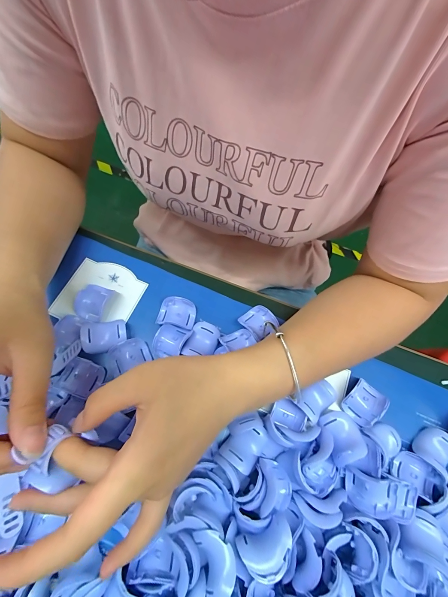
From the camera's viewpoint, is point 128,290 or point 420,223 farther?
point 128,290

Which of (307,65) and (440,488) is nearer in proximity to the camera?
(307,65)

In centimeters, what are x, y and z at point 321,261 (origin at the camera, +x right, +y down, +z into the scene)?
(15.8, -6.0, 42.4)

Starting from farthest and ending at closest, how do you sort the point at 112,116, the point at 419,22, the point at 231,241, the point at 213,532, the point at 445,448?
1. the point at 231,241
2. the point at 445,448
3. the point at 112,116
4. the point at 213,532
5. the point at 419,22

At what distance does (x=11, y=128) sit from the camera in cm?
27.1

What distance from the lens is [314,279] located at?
0.417 meters

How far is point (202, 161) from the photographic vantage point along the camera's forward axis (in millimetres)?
208

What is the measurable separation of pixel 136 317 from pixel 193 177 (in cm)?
14.8

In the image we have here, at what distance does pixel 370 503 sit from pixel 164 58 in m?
0.358

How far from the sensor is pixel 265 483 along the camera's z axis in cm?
20.2

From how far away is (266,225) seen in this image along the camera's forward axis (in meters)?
0.225

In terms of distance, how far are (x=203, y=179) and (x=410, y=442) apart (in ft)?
1.001

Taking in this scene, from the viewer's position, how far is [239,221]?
0.238 m

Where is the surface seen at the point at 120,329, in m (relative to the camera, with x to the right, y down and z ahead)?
(-0.100, 0.030, 0.253)

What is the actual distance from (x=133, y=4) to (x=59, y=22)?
0.230ft

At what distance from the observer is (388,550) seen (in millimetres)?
181

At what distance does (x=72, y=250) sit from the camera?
28.7 cm

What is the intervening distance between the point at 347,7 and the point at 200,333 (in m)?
0.236

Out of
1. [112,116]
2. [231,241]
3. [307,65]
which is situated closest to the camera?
[307,65]

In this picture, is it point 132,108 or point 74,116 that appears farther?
point 74,116

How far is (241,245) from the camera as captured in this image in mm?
358

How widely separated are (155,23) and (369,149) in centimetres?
15.0

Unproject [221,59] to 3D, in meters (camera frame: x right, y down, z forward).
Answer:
(-0.002, -0.144, 0.158)
